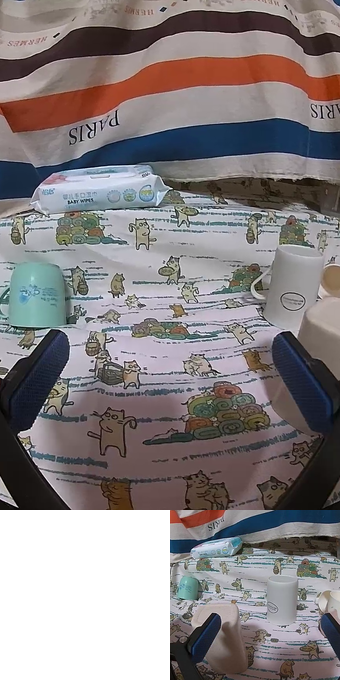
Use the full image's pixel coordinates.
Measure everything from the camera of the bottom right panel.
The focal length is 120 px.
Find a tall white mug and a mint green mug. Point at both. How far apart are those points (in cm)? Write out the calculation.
Tall white mug: at (282, 601), depth: about 26.6 cm
Mint green mug: at (188, 589), depth: about 38.1 cm
Difference in the image plane: about 34.3 cm
Depth difference = 38.1 - 26.6 = 11.5 cm
Straight-line distance = sqrt(difference in the image plane^2 + depth difference^2) = sqrt(34.3^2 + 11.5^2) = 36.2 cm
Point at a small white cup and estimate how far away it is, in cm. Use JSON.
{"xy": [323, 601], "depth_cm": 36.8}
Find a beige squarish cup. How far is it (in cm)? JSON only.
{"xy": [225, 635], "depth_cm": 12.1}
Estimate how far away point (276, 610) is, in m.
0.28
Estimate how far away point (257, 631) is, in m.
0.26
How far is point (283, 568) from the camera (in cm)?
39.9
